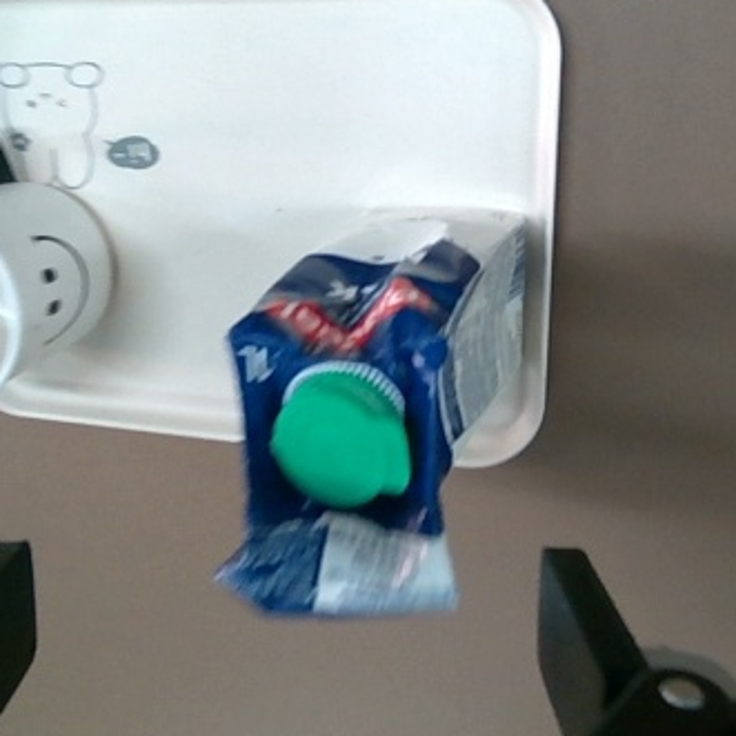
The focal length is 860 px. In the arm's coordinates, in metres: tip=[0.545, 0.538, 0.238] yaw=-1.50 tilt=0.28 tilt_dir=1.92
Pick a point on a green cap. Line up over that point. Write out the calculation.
Green cap: pixel (339, 443)
Going straight down, the gripper lands at: (355, 471)
Offset right in the picture ≈ -0.004 m
Offset up in the picture ≈ 0.006 m
Picture right, in the arm's axes = (cos(yaw), sin(yaw)) = (cos(-1.50), sin(-1.50)) = (0.071, -0.997)
Picture up, in the arm's axes = (-sin(yaw), cos(yaw)) = (0.997, 0.071)
Move = offset right * picture right + offset up * picture up = -0.004 * (0.071, -0.997) + 0.006 * (0.997, 0.071) = (0.006, 0.004) m
Target = tip + move = (0.545, 0.538) + (0.006, 0.004) = (0.551, 0.542) m
Distance to move = sqrt(0.006^2 + 0.004^2) = 0.007 m
Already lined up (within 0.02 m)? 0.007 < 0.02, so yes
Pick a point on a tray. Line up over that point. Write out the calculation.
Tray: pixel (230, 118)
Going straight down, the gripper lands at: (355, 471)
Offset right in the picture ≈ -0.111 m
Offset up in the picture ≈ 0.076 m
Picture right, in the arm's axes = (cos(yaw), sin(yaw)) = (cos(-1.50), sin(-1.50)) = (0.071, -0.997)
Picture up, in the arm's axes = (-sin(yaw), cos(yaw)) = (0.997, 0.071)
Move = offset right * picture right + offset up * picture up = -0.111 * (0.071, -0.997) + 0.076 * (0.997, 0.071) = (0.068, 0.116) m
Target = tip + move = (0.545, 0.538) + (0.068, 0.116) = (0.613, 0.654) m
Distance to move = sqrt(0.068^2 + 0.116^2) = 0.134 m
Already lined up (within 0.02 m)? 0.134 >= 0.02, so no
